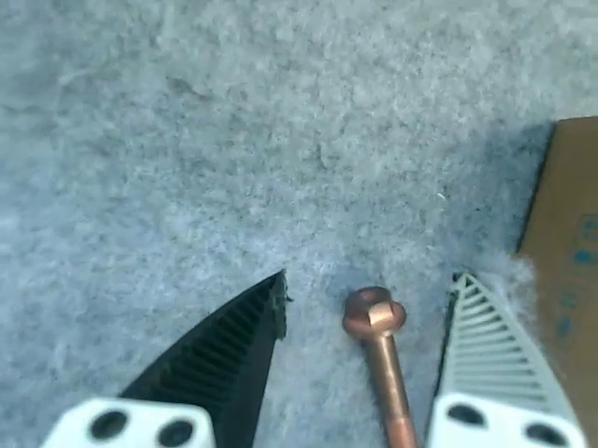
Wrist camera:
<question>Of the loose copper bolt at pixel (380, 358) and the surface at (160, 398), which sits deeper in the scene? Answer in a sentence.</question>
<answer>Comparing the loose copper bolt at pixel (380, 358) with the surface at (160, 398), the object at greater depth is the loose copper bolt at pixel (380, 358).</answer>
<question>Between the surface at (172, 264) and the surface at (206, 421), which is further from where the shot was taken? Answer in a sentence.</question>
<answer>Of the two, the surface at (206, 421) and the surface at (172, 264), the farther is the surface at (172, 264).</answer>
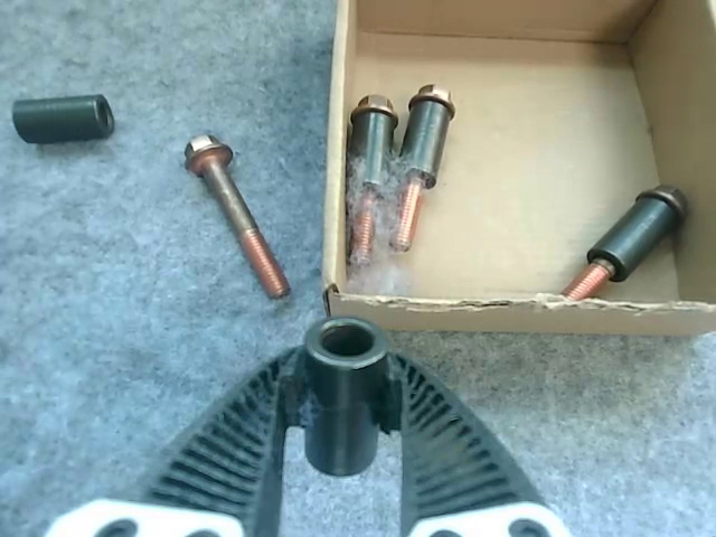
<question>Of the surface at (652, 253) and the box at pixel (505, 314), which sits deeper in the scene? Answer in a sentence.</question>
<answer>Comparing the surface at (652, 253) with the box at pixel (505, 314), the object at greater depth is the surface at (652, 253).</answer>
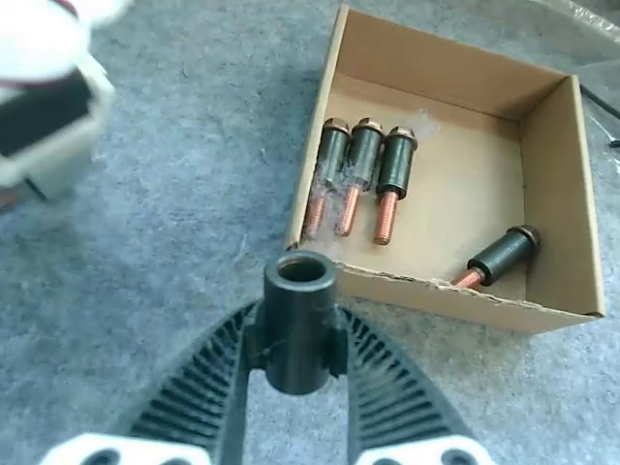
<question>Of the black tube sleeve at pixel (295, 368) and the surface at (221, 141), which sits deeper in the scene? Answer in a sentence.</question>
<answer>Comparing the black tube sleeve at pixel (295, 368) with the surface at (221, 141), the object at greater depth is the surface at (221, 141).</answer>
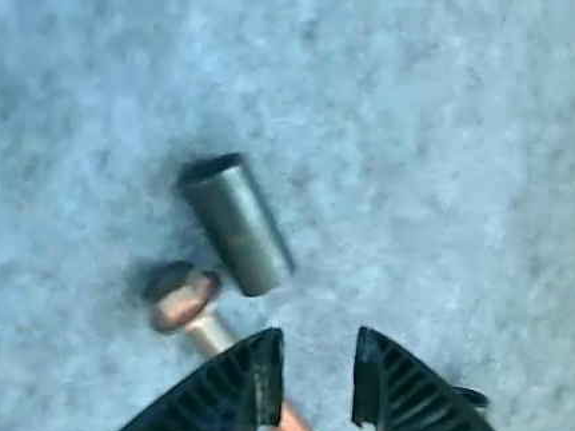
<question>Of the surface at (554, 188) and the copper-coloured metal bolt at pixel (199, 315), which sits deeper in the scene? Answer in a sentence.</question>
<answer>Comparing the surface at (554, 188) with the copper-coloured metal bolt at pixel (199, 315), the object at greater depth is the surface at (554, 188).</answer>
